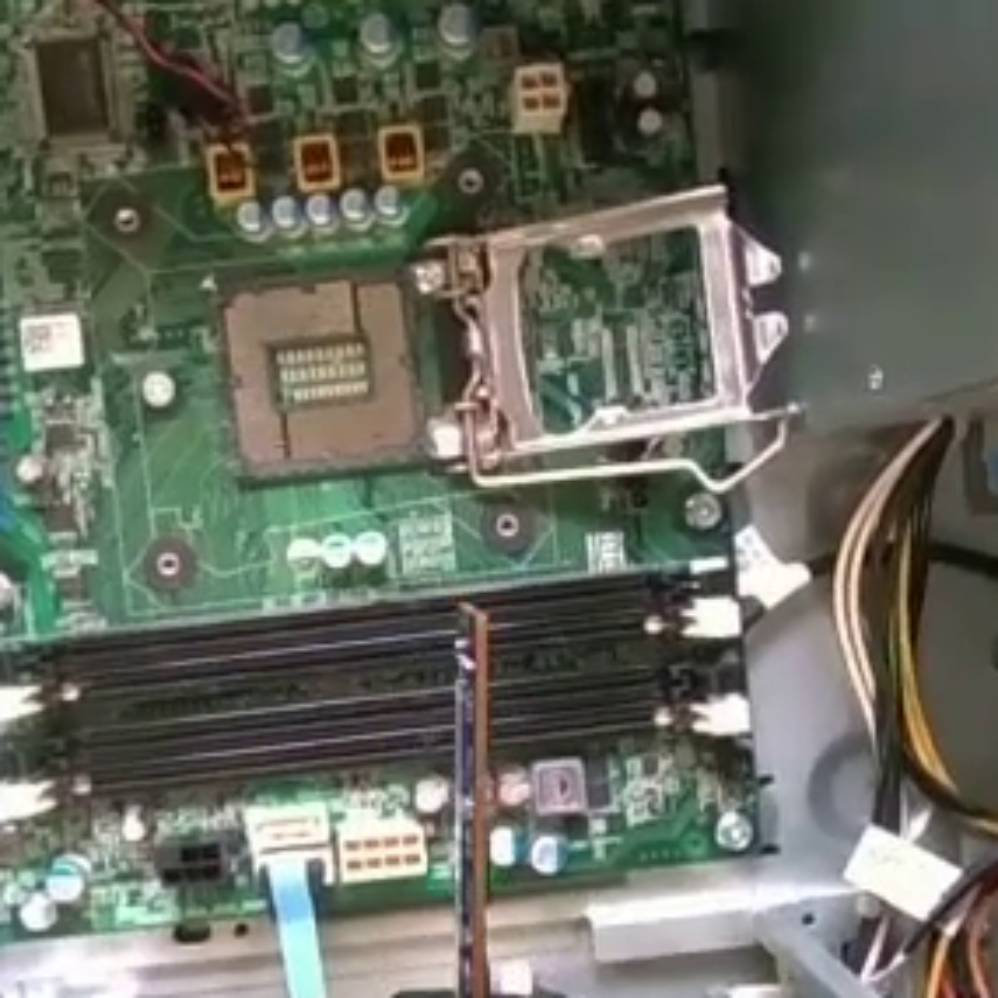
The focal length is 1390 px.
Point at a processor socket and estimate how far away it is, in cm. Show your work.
Position in the image: (320, 376)
Opposite edges: (309, 283), (335, 470)
Apparent span = sqrt((335 - 309)^2 + (470 - 283)^2) = 189 px
Actual span ≈ 4.1 cm
Depth = focal length * actual span / apparent span = 1390 * 4.1 / 189 = 30.2 cm
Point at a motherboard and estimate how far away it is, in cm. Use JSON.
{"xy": [131, 330], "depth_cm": 29.9}
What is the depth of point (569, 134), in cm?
29.6
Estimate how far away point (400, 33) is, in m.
0.294
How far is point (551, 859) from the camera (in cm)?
30.1
